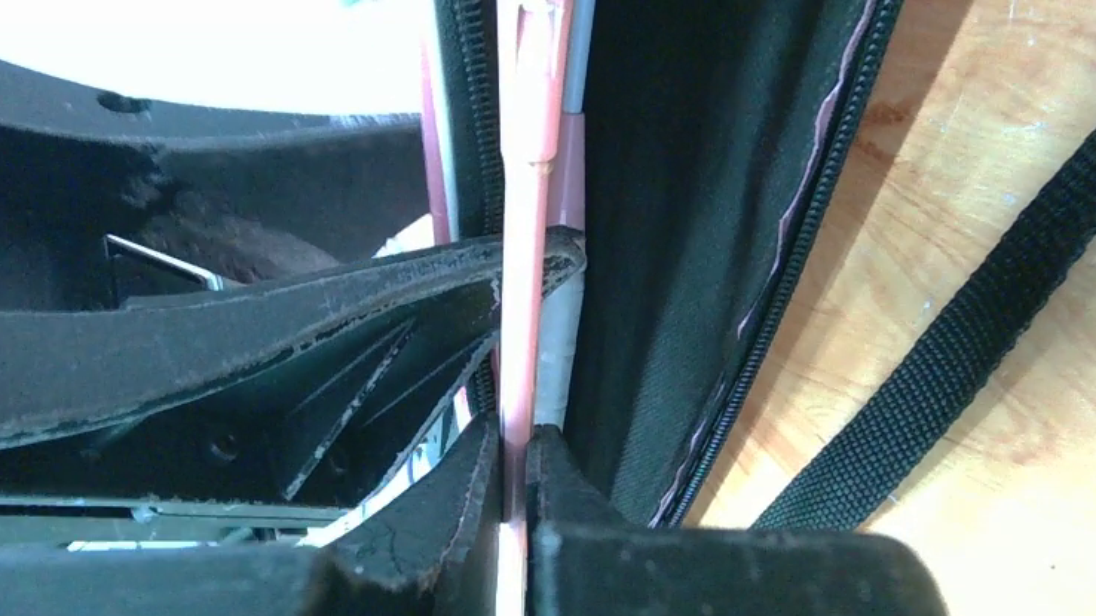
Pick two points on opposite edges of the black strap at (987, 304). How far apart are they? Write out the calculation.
Physical size ≈ 1.2 cm
Edge pixels: (964, 284), (1021, 333)
Size in the image = sqrt((1021 - 964)^2 + (333 - 284)^2) = 75 px
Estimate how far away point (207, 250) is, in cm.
14.0
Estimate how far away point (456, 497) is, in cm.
9.4
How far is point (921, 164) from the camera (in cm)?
12.0
